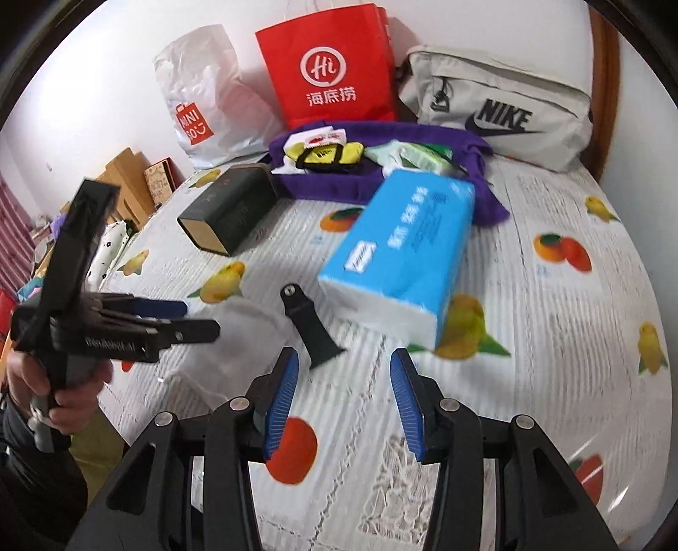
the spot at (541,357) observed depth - 16.2 cm
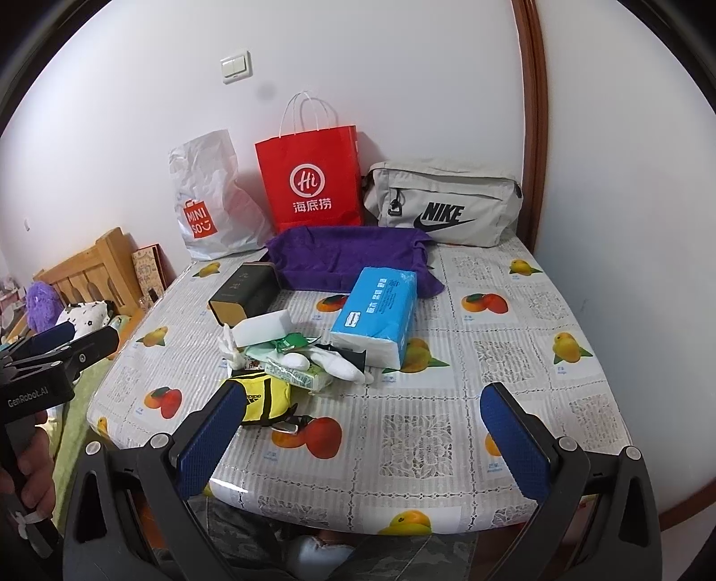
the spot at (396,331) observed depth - 33.5 cm
